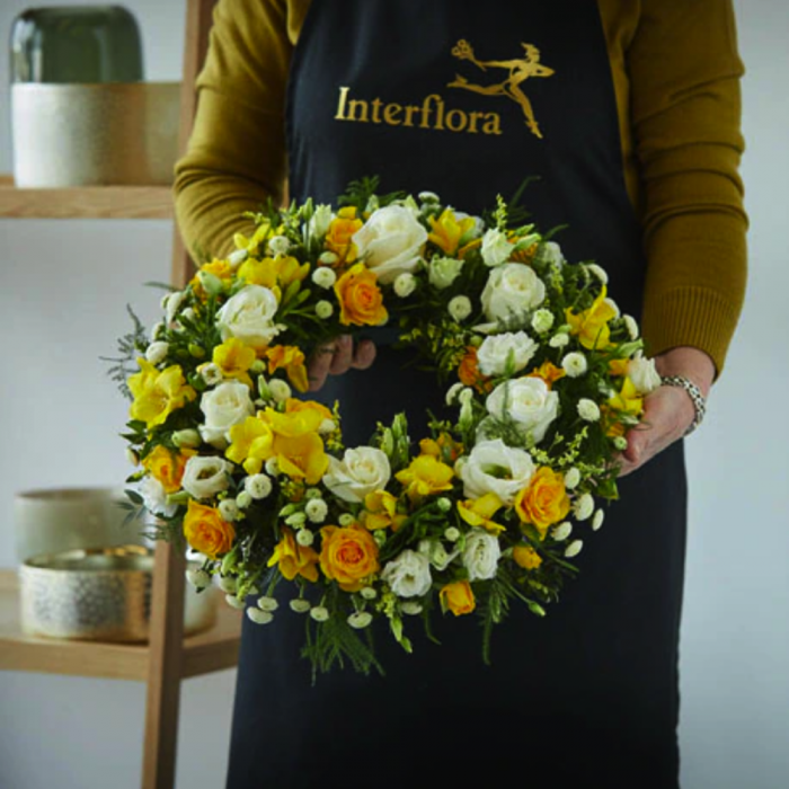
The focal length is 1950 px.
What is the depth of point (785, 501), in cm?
226.9
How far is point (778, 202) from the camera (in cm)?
224.7
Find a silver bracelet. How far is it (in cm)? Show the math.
Position in the image: (692, 396)
Endpoints: (676, 375), (701, 420)
Size in the image = sqrt((701 - 676)^2 + (420 - 375)^2) = 51 px
True size: about 4.2 cm
Depth = focal length * true size / size in the image = 1950 * 4.2 / 51 = 160.6 cm
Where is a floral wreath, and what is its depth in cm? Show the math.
Position in the image: (393, 485)
Endpoints: (136, 462), (655, 372)
Size in the image = sqrt((655 - 136)^2 + (462 - 372)^2) = 527 px
True size: about 38.0 cm
Depth = focal length * true size / size in the image = 1950 * 38.0 / 527 = 140.6 cm
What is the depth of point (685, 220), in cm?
165.2
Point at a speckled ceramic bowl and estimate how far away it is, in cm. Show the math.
Position in the image: (100, 595)
Endpoints: (21, 591), (215, 602)
Size in the image = sqrt((215 - 21)^2 + (602 - 591)^2) = 194 px
True size: about 21.4 cm
Depth = focal length * true size / size in the image = 1950 * 21.4 / 194 = 215.1 cm
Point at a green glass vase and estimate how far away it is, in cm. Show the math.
Position in the image: (76, 45)
Endpoints: (10, 45), (140, 45)
Size in the image = 140 - 10 = 130 px
True size: about 14.7 cm
Depth = focal length * true size / size in the image = 1950 * 14.7 / 130 = 220.5 cm
